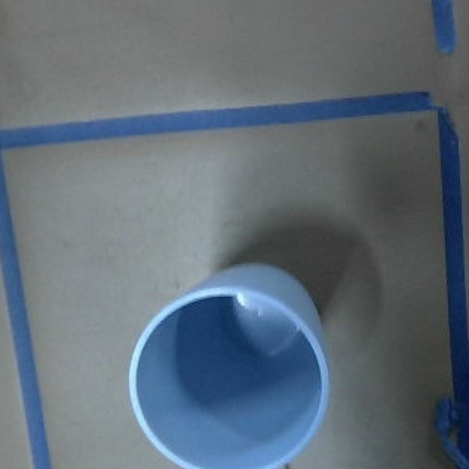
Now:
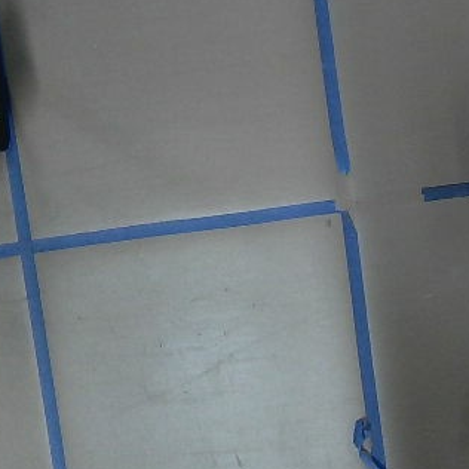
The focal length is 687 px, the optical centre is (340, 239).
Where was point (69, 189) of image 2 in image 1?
[49, 59]
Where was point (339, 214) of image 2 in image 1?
[434, 112]
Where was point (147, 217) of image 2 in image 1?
[162, 105]
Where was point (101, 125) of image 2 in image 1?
out of view
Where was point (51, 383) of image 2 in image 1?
[25, 331]
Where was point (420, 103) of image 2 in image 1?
out of view
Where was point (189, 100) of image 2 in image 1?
out of view
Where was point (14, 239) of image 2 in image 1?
out of view
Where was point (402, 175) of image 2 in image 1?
out of view
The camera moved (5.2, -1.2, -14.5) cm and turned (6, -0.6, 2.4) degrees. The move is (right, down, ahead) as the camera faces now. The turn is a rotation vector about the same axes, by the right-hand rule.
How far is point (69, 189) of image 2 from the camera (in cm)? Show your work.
In image 1: (49, 59)
Lens distortion: small
Corrected for the turn = (49, 59) rotated by (-6, 0.6, -2.4) degrees = (58, 146)
Shift in y = 146 − 189 = -43 px
Pixels from centre = 146 − 239 = -93 px
Depth = (focal length × move down − pixels from centre × move ahead) ÷ shift = (687 × (-1.2) − (-93) × (-14.5)) ÷ (-43) = (-824.4 − 1348.5) ÷ (-43) = -2172.9 ÷ (-43) = 50.5 cm
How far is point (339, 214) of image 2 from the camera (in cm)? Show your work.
In image 1: (434, 112)
Lens distortion: small
Corrected for the turn = (434, 112) rotated by (-6, 0.6, -2.4) degrees = (436, 181)
Shift in x = 436 − 339 = 97 px
Pixels from centre = 436 − 340 = 96 px
Depth = (focal length × move right − pixels from centre × move ahead) ÷ shift = (687 × 5.2 − 96 × (-14.5)) ÷ 97 = (3572.4 − (-1392)) ÷ 97 = 4964.4 ÷ 97 = 51.2 cm
